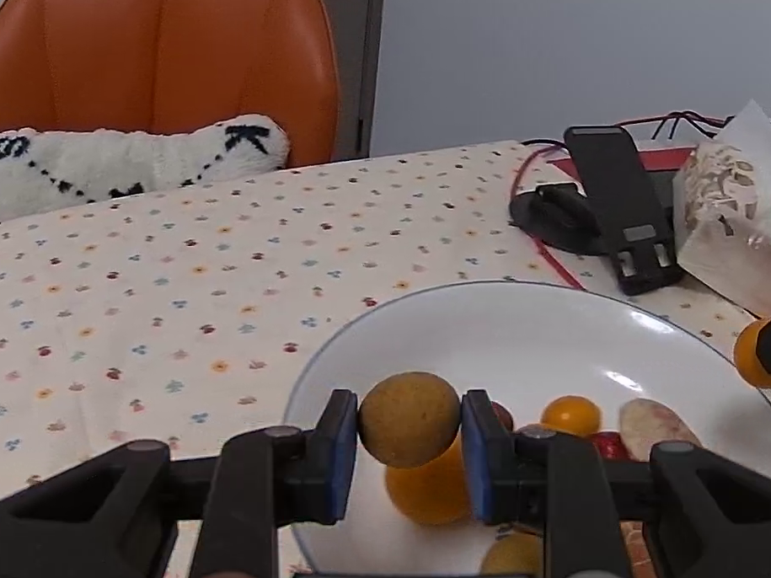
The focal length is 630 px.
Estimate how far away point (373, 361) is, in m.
0.26
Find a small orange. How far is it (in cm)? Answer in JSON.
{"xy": [585, 414], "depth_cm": 24.7}
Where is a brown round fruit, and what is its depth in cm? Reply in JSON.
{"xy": [411, 414], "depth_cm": 14.1}
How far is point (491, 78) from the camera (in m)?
1.36
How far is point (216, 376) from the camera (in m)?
0.28
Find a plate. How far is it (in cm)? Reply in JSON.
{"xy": [533, 345], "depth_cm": 29.2}
